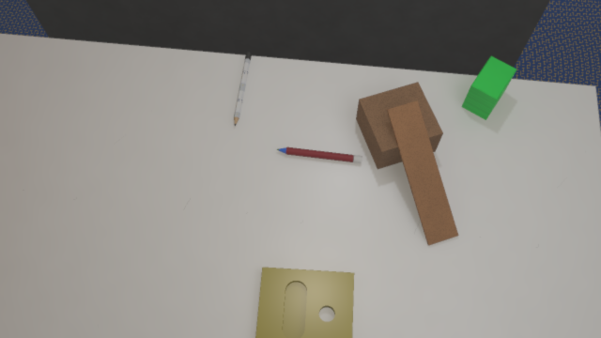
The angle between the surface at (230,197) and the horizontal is 0°.
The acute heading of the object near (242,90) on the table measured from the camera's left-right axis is 83°.
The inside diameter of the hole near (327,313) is 0.022m.
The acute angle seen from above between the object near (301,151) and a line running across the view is 8°.
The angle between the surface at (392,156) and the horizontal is 90°.
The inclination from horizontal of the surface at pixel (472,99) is 90°.
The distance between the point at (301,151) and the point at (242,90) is 0.147m.
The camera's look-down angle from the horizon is 65°.
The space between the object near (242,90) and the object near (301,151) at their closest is 0.078m.
